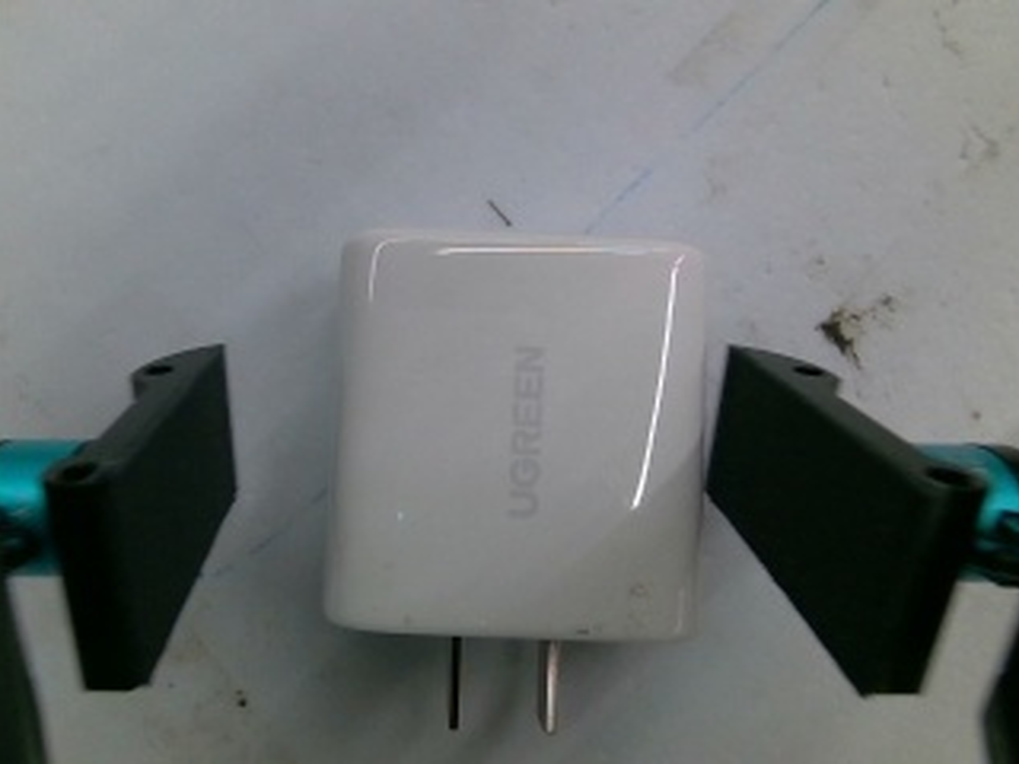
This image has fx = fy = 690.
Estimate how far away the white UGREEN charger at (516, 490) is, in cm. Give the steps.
Physical size ≈ 4.7 cm
Endpoints: (509, 636), (529, 238)
Apparent size = √((529 - 509)² + (636 - 238)²) = 399 px
Distance = focal length × physical size / apparent size = 690 × 4.7 / 399 = 8.1 cm
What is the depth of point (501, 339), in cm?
8.3
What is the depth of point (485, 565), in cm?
8.1
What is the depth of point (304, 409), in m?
0.11
